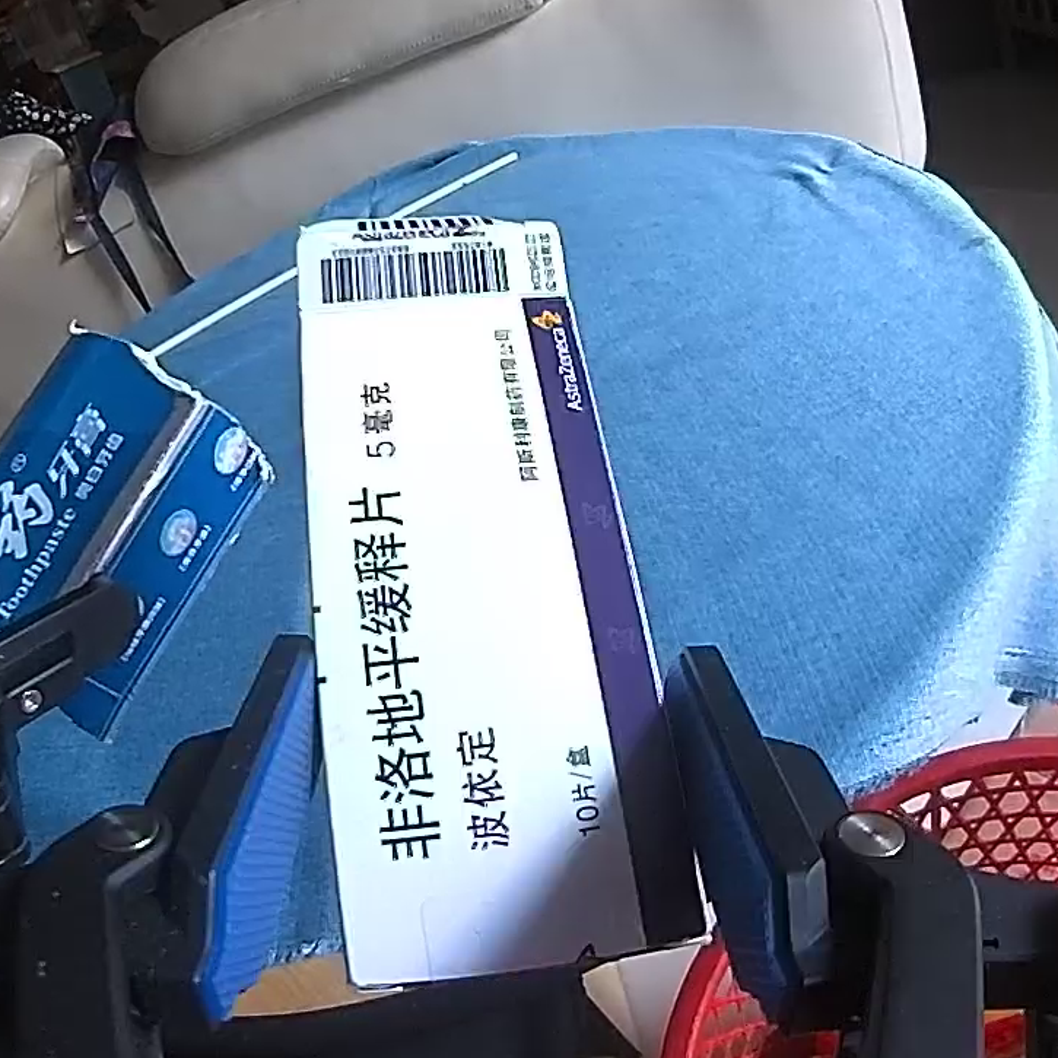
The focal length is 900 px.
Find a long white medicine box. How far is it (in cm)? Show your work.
Location: (456, 564)
Opposite edges: (312, 610), (635, 569)
Size in pixels = √((635 − 312)² + (610 − 569)²) = 326 px
True size ≈ 4.5 cm
Depth = focal length × true size ÷ size in pixels = 900 × 4.5 ÷ 326 = 12.4 cm
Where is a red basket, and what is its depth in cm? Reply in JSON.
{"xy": [1055, 761], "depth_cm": 26.5}
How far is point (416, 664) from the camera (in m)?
0.11
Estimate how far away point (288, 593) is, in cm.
43.9
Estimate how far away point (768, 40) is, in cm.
85.5
